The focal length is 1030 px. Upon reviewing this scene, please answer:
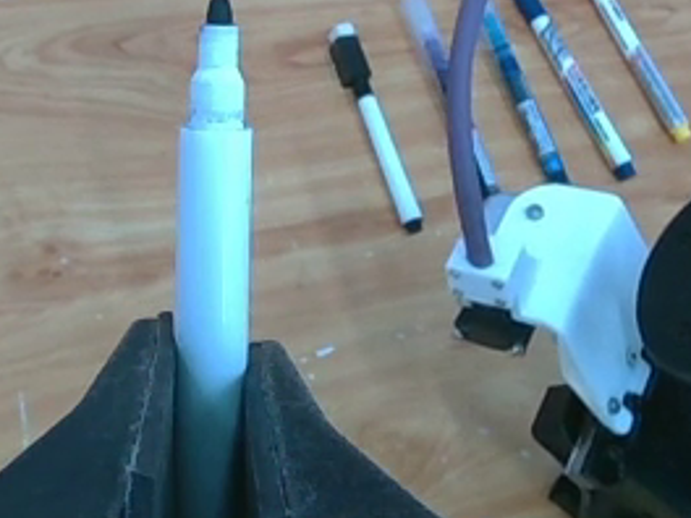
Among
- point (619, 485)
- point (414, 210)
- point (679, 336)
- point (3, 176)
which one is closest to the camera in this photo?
point (679, 336)

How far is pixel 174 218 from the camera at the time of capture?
0.443 m

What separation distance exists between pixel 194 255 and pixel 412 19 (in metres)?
0.431

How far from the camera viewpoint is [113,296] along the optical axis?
1.372ft

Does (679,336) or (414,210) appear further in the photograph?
(414,210)

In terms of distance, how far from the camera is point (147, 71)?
467 mm

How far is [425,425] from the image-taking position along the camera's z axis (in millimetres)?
453

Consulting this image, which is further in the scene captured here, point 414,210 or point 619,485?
point 414,210

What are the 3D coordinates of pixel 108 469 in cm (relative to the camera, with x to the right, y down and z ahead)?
(-2.2, 1.9, 9.1)

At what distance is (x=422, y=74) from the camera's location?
530mm

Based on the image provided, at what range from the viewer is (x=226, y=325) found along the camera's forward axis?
0.410 feet

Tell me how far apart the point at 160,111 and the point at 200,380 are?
1.157ft

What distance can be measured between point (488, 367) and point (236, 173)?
36.8 centimetres

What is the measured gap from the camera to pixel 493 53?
21.84 inches

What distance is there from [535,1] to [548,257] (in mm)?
277

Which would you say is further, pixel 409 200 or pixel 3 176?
pixel 409 200

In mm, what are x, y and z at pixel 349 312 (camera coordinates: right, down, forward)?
(1, 24, 460)

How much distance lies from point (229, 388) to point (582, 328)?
0.223 m

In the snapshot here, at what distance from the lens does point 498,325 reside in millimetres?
336

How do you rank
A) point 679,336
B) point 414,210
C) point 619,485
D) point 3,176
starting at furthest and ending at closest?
point 414,210 → point 3,176 → point 619,485 → point 679,336

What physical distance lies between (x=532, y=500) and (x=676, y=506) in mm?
117

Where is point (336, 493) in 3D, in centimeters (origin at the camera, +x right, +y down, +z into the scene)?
(-0.1, 2.0, 8.8)

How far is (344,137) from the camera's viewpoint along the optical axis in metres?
0.495
